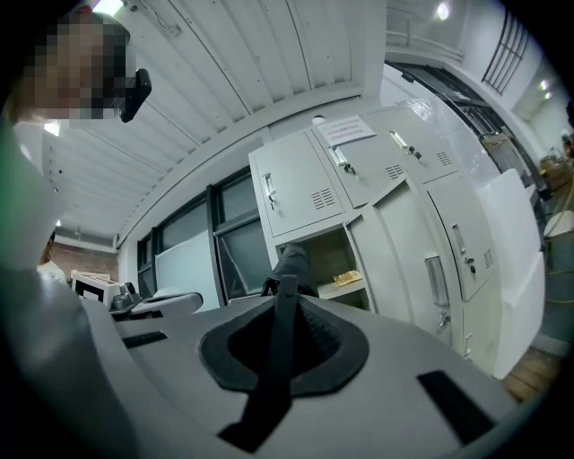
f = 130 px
Operator: Could you estimate how far the spot at (286,142) is from the camera in inches?
Robot: about 21.6 inches
Operator: Could you estimate how far the spot at (395,212) is from the camera in inches?
Robot: about 9.2 inches
Operator: Could you estimate how far the spot at (411,207) is from the camera in inches?
Robot: about 7.6 inches
Operator: Could you estimate how far the spot at (222,211) is from the camera in inches?
Robot: about 63.7 inches
Operator: Could you estimate how far the spot at (311,219) is from the camera in inches?
Robot: about 17.6 inches
Operator: Could you estimate how far the spot at (270,247) is from the camera in inches?
Robot: about 18.4 inches
Operator: For the log: distance between the spot at (222,211) and the spot at (230,140) in inches?
Robot: about 33.4 inches
Operator: Not the pixel distance, the real one: how far is the spot at (411,207) from the spot at (311,219) in inches?
Robot: about 11.5 inches
